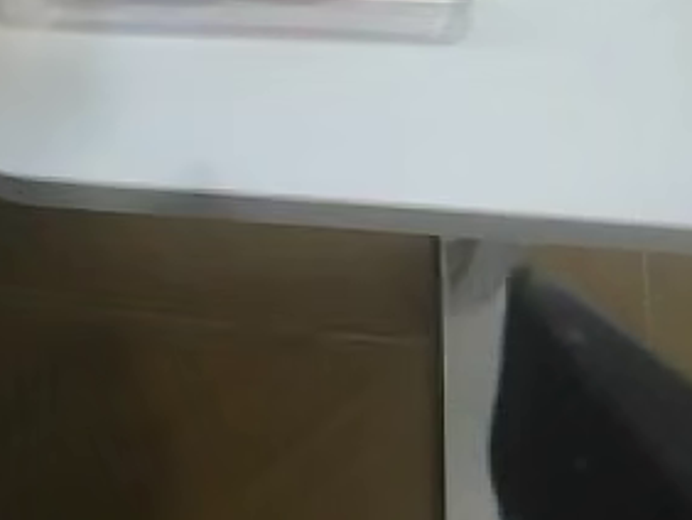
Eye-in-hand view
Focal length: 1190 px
**Question:** How far into the scene is the spot at column 40, row 467, counting from the camera? In inches, please.
**Answer:** 48.8 inches, roughly.

**Question:** What's the depth to the spot at column 590, row 150? In inches, please.
**Answer:** About 13.1 inches from the camera.

**Question:** Measure the spot at column 590, row 150 to the spot at column 155, row 496, straight line. In inches, please.
**Answer:** ~38.7 inches

